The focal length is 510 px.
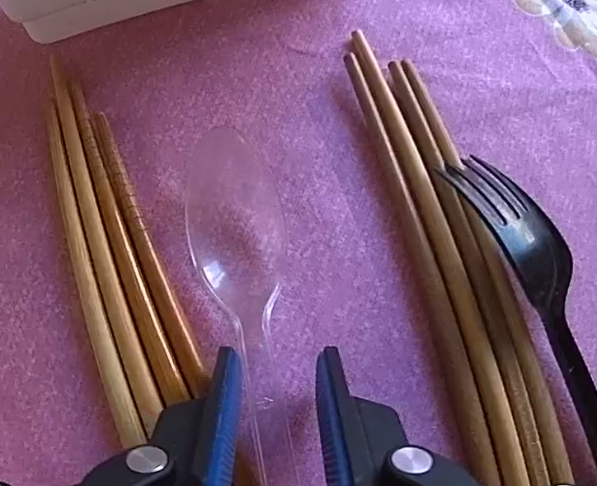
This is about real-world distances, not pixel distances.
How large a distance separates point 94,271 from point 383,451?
9.4 cm

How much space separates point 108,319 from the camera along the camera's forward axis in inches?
5.20

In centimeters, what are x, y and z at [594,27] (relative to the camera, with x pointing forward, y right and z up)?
(17.5, 12.7, 9.0)

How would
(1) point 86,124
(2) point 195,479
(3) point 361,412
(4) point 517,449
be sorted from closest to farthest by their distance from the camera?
(2) point 195,479 < (3) point 361,412 < (4) point 517,449 < (1) point 86,124

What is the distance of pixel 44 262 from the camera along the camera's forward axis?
0.138 m

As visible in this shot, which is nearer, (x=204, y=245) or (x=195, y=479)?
(x=195, y=479)

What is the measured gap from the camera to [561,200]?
15.1cm

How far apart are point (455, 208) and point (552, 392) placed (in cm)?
6.3

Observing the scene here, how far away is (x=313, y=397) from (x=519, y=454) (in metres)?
0.063

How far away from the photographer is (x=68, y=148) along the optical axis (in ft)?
0.476

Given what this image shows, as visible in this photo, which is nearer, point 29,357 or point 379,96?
point 29,357

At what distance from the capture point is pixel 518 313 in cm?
13.7

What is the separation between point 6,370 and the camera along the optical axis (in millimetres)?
128

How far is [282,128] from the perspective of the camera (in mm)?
153

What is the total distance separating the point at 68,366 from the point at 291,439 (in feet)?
0.215

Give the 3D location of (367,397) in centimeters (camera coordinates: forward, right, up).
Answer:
(13.3, 1.9, -4.2)

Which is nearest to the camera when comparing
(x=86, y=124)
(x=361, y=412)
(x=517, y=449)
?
(x=361, y=412)

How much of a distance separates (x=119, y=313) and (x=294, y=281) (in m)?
0.049

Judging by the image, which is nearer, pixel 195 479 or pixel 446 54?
pixel 195 479

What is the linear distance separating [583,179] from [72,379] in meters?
0.174

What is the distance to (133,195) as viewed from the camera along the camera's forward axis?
14.4 centimetres

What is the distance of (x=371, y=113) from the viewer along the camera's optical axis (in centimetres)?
15.1

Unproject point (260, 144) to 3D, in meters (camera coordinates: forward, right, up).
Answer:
(0.151, -0.011, 0.030)
